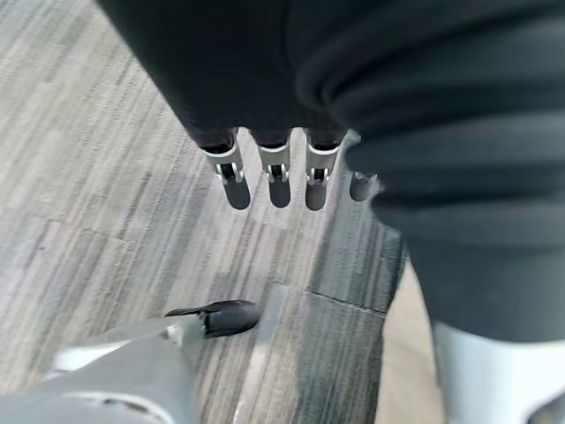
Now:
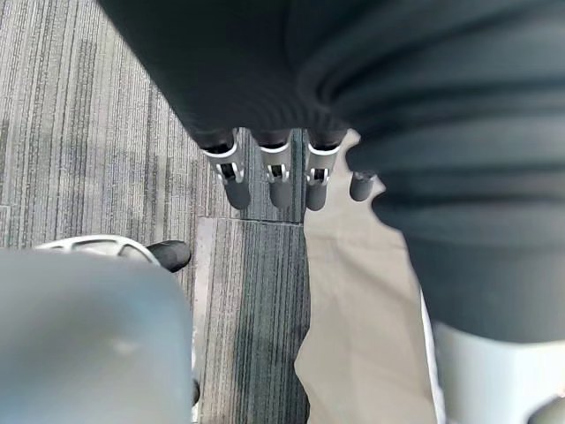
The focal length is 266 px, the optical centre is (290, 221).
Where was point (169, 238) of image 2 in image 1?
[244, 297]
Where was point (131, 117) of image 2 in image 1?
hidden
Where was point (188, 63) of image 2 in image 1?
on the gripper
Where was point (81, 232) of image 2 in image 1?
[176, 274]
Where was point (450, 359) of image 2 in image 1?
on the gripper
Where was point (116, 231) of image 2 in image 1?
[203, 280]
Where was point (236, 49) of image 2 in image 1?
on the gripper
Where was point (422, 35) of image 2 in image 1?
on the gripper
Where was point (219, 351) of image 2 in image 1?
out of view
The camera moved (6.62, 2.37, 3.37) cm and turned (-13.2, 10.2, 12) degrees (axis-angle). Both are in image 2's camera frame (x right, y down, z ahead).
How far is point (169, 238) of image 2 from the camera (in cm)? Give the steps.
Same point in image 1: (244, 297)
Lens distortion: small
With the camera's turn undone = (244, 297) rotated by (13.2, -10.2, -12) degrees = (207, 249)
Disparity in x = 207 − 169 = 38 px
Pixels from centre = 207 − 290 = -83 px
Depth = (focal length × move right − pixels from centre × move ahead) / disparity = (266 × 6.62 − (-83) × 3.37) / 38 = (1760.92 − (-279.71)) / 38 = 2040.63 / 38 = 53.7 cm
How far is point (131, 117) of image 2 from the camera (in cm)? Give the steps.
Same point in image 1: hidden, so can't triangulate
Depth ≈ 52.2 cm
